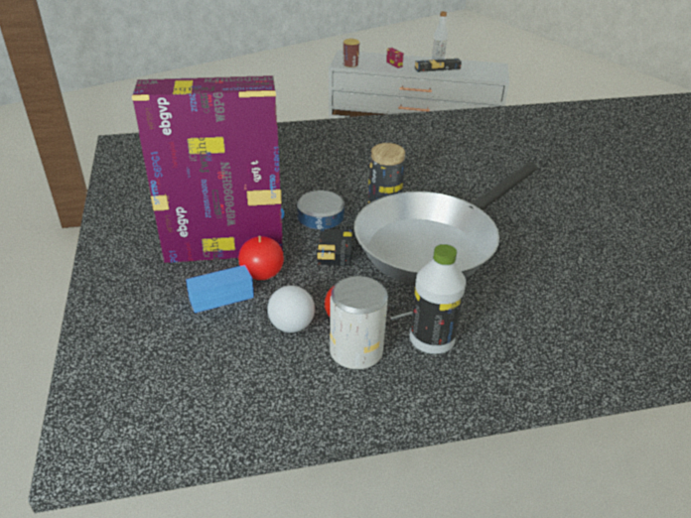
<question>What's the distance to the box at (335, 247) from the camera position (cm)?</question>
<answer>104.1</answer>
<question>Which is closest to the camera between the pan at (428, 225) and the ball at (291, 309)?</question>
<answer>ball</answer>
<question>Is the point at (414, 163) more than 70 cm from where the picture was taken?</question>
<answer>yes</answer>
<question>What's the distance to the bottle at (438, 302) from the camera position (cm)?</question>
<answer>83.2</answer>
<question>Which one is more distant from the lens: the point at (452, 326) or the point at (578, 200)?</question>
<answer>point at (578, 200)</answer>
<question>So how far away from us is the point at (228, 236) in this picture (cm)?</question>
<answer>102.5</answer>
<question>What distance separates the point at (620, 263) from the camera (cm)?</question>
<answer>106.8</answer>
